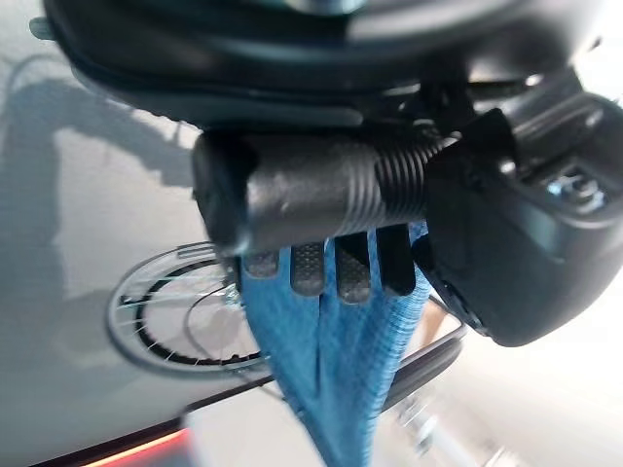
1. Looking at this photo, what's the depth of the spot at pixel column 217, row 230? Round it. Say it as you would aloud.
six centimetres
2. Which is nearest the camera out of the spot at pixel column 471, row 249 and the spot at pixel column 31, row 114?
the spot at pixel column 471, row 249
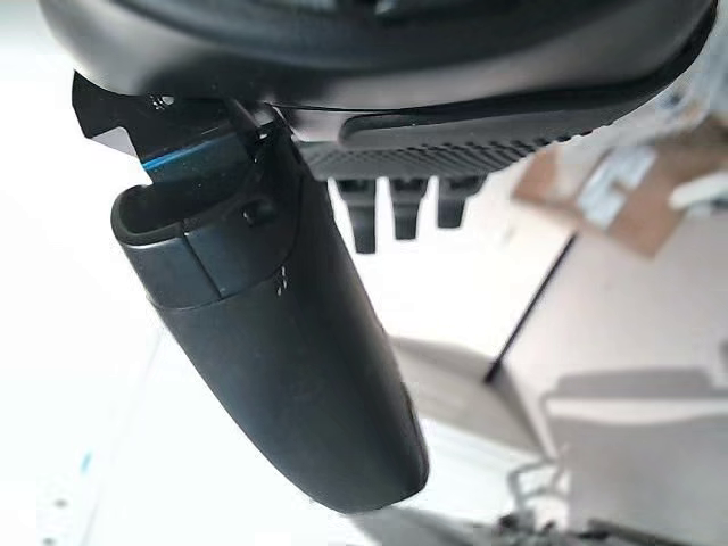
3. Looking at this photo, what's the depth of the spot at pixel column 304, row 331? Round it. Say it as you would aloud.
seven centimetres
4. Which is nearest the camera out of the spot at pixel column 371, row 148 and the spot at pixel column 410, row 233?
the spot at pixel column 371, row 148
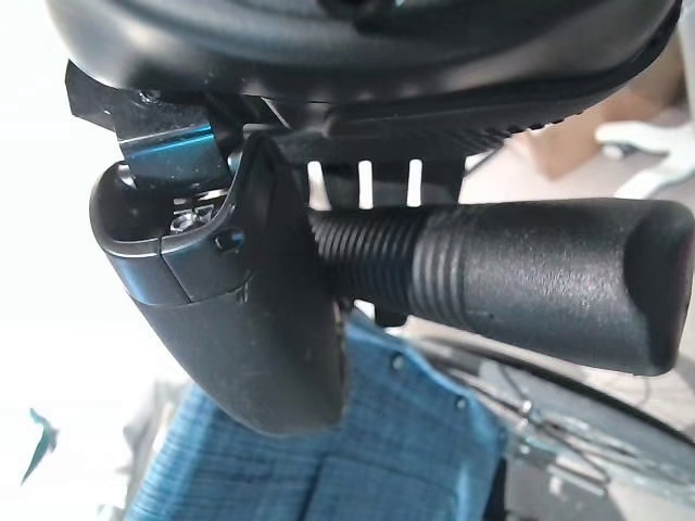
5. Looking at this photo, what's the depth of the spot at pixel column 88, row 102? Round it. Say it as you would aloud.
six centimetres
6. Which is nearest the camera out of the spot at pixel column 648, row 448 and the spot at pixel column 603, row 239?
the spot at pixel column 603, row 239
